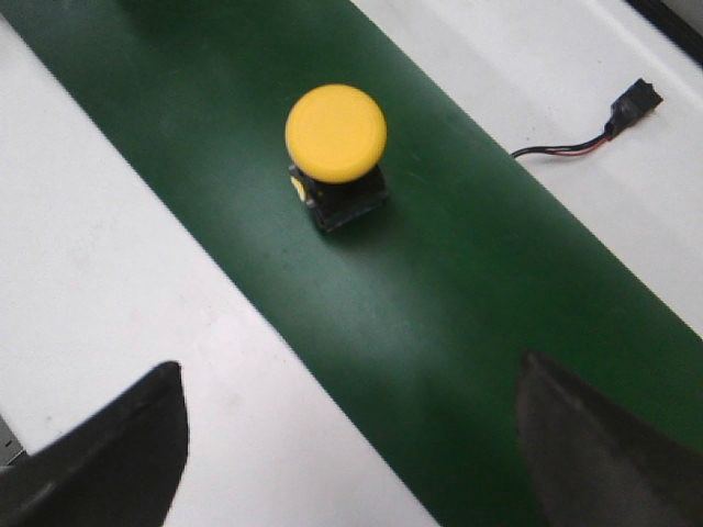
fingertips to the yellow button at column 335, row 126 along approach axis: 11 centimetres
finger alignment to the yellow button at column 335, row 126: Left 1 centimetre, up 4 centimetres
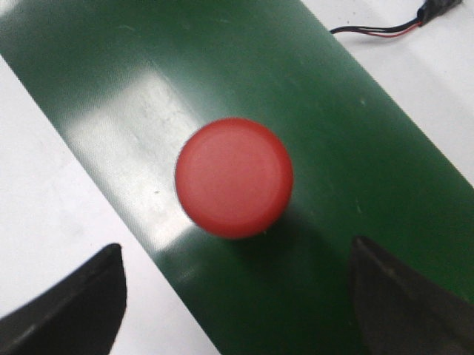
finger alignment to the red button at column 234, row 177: Left 0 centimetres, up 3 centimetres
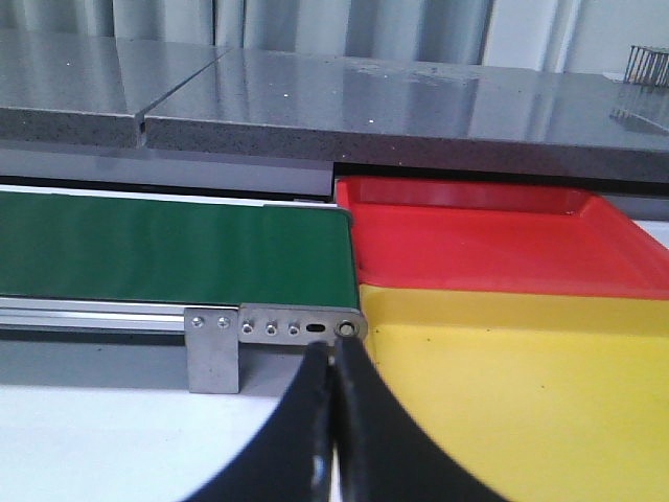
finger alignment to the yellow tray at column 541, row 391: Right 14 centimetres, down 16 centimetres
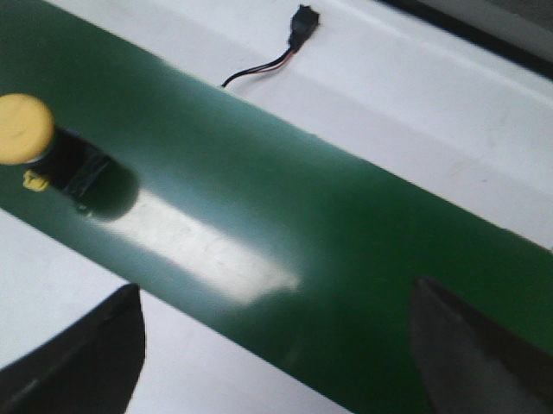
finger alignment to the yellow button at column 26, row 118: Left 13 centimetres, up 3 centimetres
